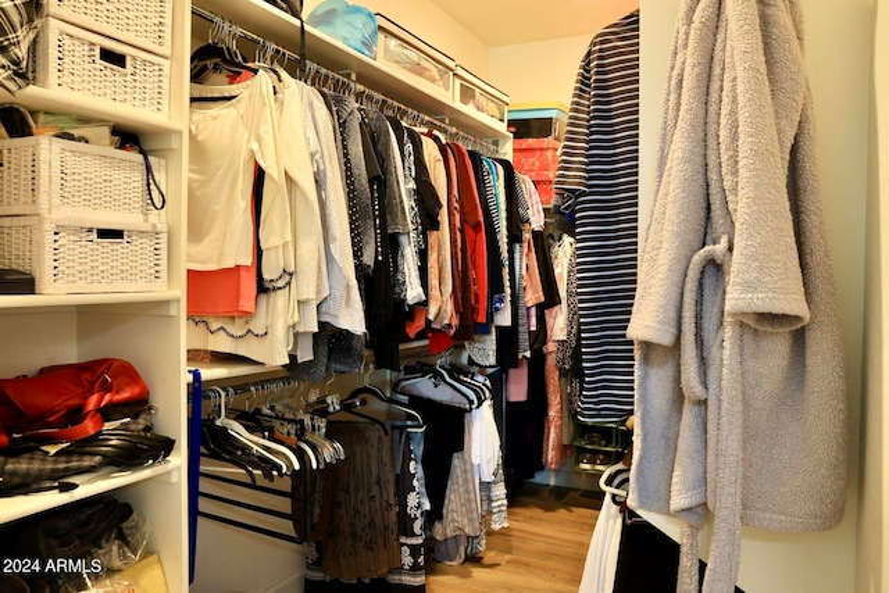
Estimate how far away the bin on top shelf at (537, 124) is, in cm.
378.9
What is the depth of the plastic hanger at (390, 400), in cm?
247.7
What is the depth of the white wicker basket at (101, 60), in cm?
132.5
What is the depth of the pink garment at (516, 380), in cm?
344.1
